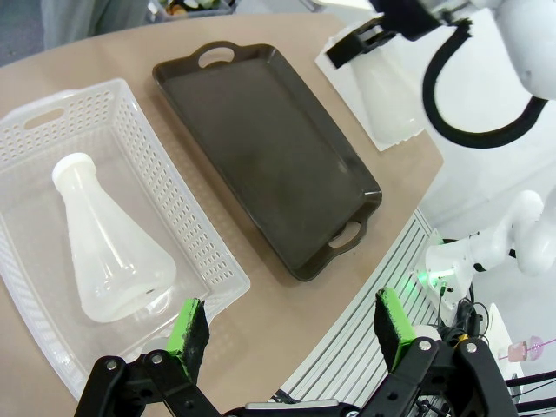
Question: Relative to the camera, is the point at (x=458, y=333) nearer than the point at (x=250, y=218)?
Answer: no

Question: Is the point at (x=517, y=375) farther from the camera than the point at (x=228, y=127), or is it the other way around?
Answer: the point at (x=517, y=375)

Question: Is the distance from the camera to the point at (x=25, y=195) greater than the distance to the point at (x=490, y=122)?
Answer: no

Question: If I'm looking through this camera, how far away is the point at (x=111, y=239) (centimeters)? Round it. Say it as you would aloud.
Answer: twenty-six centimetres

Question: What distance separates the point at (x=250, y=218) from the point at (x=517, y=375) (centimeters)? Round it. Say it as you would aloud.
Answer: one hundred thirty-one centimetres

